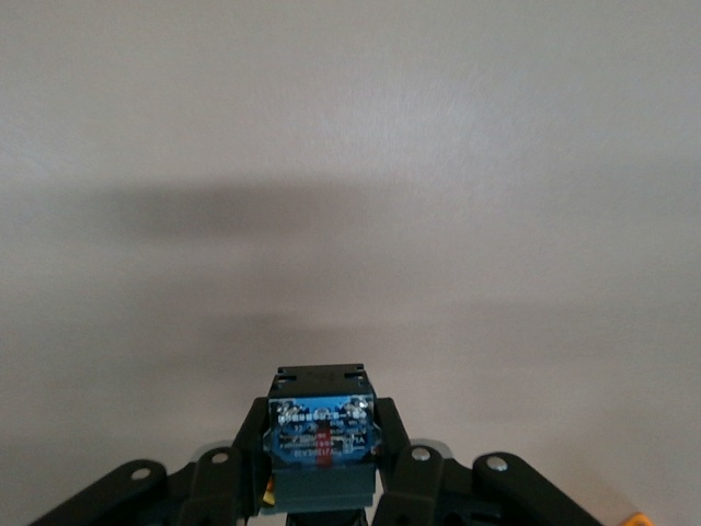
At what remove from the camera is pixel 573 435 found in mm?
271

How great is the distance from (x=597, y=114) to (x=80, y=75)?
0.898 ft

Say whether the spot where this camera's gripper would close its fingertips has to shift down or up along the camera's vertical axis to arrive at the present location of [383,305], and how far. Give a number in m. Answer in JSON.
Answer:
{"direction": "up", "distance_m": 0.036}

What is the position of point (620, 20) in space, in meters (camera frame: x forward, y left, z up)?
(0.219, -0.139, 0.127)

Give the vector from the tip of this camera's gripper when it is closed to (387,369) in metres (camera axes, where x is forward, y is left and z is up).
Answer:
(0.093, -0.031, -0.004)

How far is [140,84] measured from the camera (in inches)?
8.56

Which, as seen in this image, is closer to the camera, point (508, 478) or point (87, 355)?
point (508, 478)

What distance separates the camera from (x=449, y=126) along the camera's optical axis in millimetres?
228

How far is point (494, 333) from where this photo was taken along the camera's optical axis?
25.4cm

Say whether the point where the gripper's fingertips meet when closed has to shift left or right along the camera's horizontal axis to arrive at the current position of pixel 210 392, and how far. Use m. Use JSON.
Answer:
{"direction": "left", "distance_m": 0.075}

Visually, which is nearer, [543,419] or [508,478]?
[508,478]

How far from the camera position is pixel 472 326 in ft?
0.829

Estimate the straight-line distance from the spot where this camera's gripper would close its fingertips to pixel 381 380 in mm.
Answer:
99

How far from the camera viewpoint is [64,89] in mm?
216

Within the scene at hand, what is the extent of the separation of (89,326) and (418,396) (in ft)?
0.655

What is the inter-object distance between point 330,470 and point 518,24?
0.746ft

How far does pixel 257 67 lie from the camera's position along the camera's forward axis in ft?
0.714

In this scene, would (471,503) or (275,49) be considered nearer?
(471,503)

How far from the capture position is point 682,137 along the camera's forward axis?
0.233 metres

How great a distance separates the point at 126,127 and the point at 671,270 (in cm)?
31.9

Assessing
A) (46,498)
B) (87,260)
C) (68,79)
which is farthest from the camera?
(46,498)

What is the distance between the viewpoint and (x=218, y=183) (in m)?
0.230

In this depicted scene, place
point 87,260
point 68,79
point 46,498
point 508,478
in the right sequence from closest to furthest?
1. point 508,478
2. point 68,79
3. point 87,260
4. point 46,498

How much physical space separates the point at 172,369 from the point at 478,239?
0.640 feet

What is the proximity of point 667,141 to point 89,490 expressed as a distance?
0.299 m

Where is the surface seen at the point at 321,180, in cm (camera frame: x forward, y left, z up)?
(23.1, 1.7, 4.6)

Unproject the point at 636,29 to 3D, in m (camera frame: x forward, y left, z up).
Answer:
(0.220, -0.149, 0.124)
